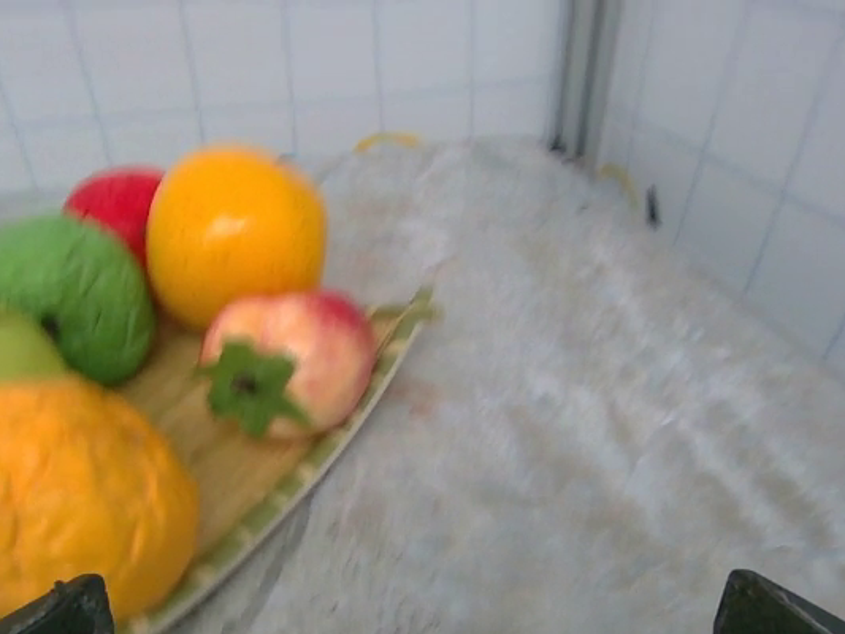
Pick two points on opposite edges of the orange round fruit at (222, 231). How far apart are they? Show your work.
True span ≈ 7.3 cm
Endpoints: (148, 259), (319, 196)
Apparent span = √((319 − 148)² + (259 − 196)²) = 182 px
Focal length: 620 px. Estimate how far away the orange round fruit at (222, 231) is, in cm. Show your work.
Distance from the camera = focal length × true span / apparent span = 620 × 7.3 / 182 = 24.9 cm
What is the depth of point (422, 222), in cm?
39.0
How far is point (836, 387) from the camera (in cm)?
25.5
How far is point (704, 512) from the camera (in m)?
0.21
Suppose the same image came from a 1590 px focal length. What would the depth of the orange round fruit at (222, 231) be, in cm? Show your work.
Distance from the camera = focal length × true span / apparent span = 1590 × 7.3 / 182 = 63.8 cm
